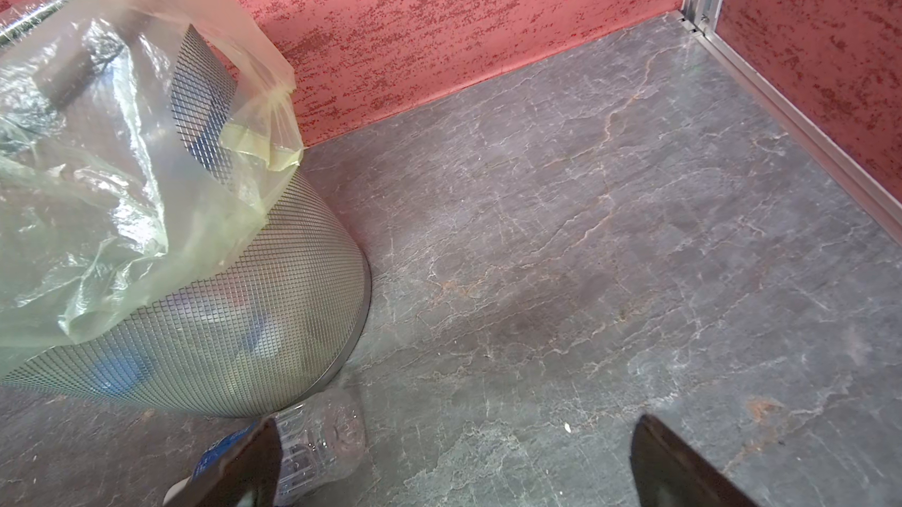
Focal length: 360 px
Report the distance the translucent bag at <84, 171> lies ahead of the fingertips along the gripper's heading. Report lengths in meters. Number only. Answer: 0.08
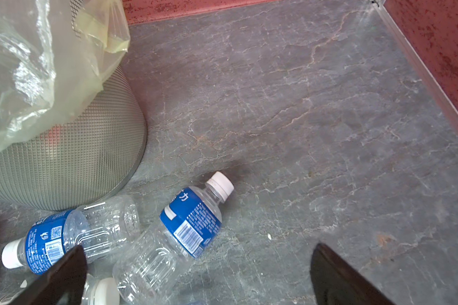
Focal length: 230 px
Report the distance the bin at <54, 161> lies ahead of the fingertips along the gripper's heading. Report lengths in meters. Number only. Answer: 0.15
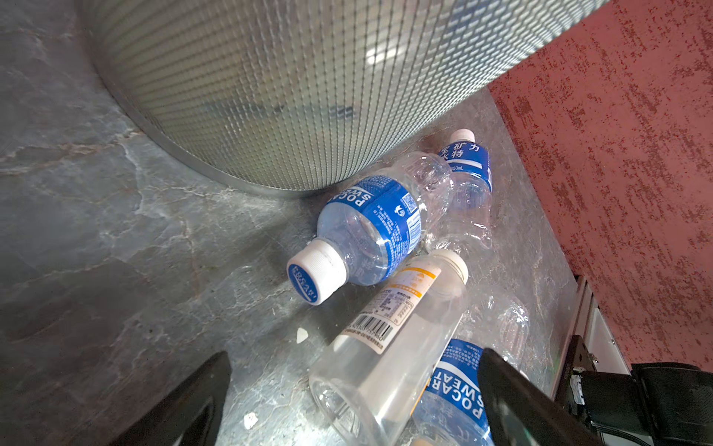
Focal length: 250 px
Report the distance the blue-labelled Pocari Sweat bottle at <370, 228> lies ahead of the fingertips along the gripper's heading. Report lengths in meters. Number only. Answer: 0.07
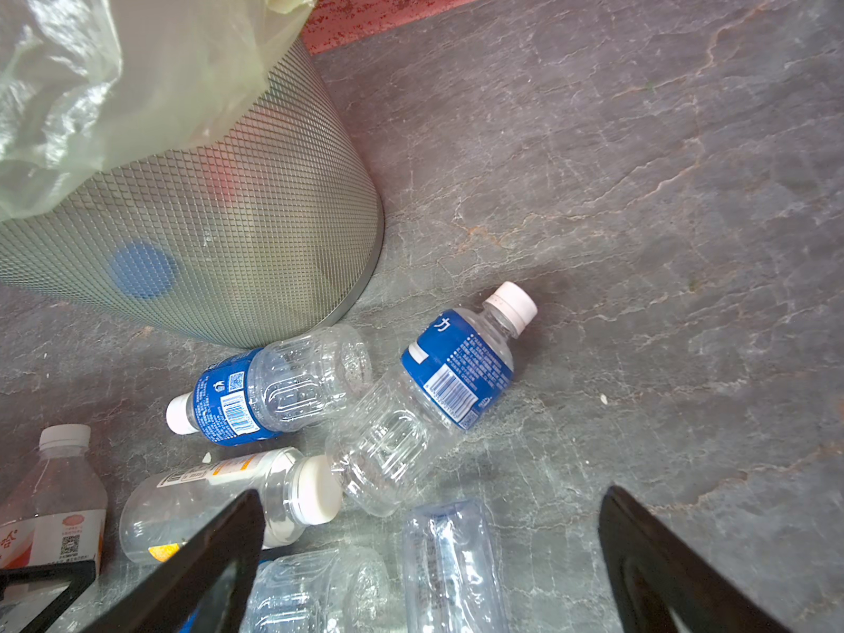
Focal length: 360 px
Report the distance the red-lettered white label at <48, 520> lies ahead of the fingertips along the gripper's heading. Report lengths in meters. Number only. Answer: 0.13
